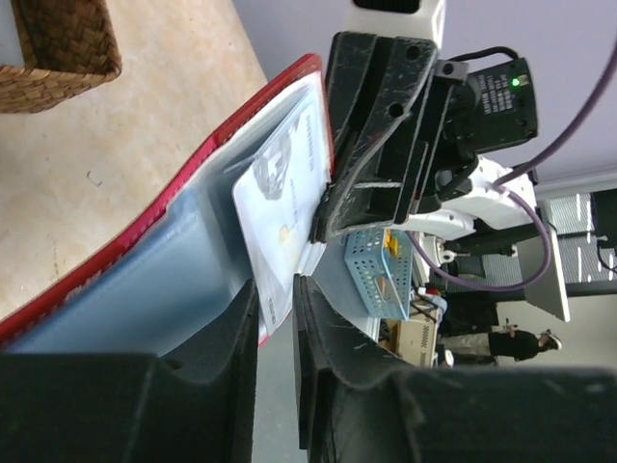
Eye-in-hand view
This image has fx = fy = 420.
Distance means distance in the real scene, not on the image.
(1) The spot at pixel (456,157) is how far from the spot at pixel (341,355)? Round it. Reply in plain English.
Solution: The direct distance between the spot at pixel (341,355) and the spot at pixel (456,157) works out to 0.30 m.
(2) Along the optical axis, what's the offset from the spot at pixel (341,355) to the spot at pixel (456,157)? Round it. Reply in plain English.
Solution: The additional distance from the camera to the spot at pixel (456,157), beyond the spot at pixel (341,355), is 0.26 m.
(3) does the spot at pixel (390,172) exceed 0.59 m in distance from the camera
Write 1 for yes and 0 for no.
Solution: 0
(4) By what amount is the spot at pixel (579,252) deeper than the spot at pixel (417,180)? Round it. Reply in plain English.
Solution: The difference in camera distance, the spot at pixel (579,252) minus the spot at pixel (417,180), is 4.24 m.
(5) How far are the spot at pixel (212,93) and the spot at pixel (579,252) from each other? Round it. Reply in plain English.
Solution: The segment joining the spot at pixel (212,93) and the spot at pixel (579,252) has a length of 4.96 m.
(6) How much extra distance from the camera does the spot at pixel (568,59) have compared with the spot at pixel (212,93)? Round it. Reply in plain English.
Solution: In this image, the spot at pixel (568,59) is behind the spot at pixel (212,93) by roughly 0.11 m.
